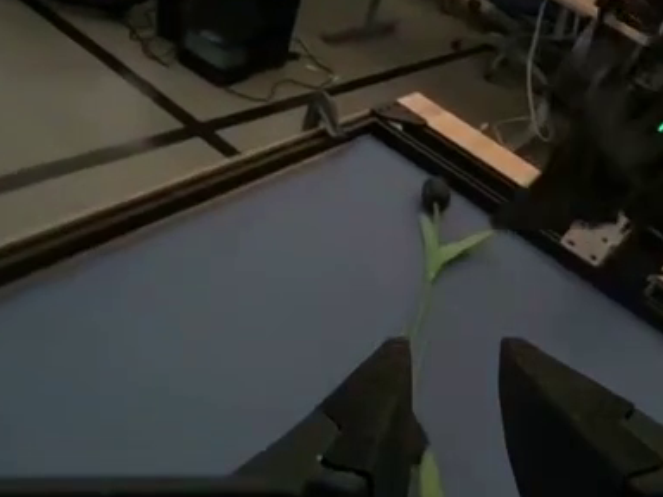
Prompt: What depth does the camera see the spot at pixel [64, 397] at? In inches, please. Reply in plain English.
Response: About 14.8 inches from the camera.

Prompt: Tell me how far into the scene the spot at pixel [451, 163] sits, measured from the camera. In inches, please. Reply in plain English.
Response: About 27.9 inches.

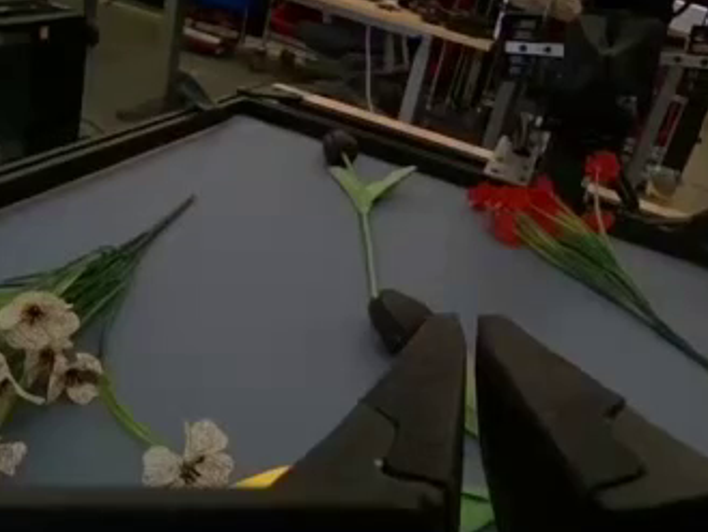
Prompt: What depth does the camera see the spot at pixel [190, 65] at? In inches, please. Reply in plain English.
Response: About 160.8 inches from the camera.

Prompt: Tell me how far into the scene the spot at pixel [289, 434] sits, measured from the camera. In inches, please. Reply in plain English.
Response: About 13.9 inches.

